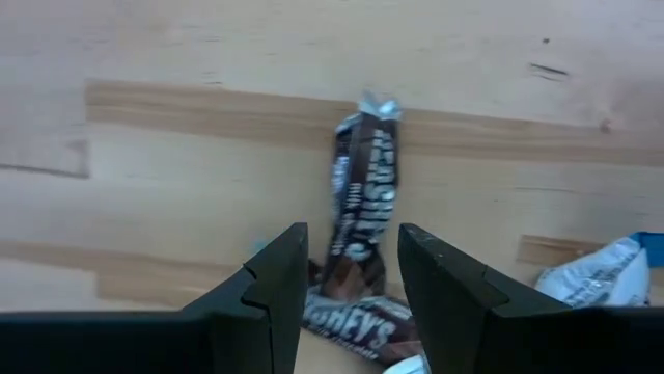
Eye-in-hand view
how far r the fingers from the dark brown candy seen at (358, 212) 1.5 cm
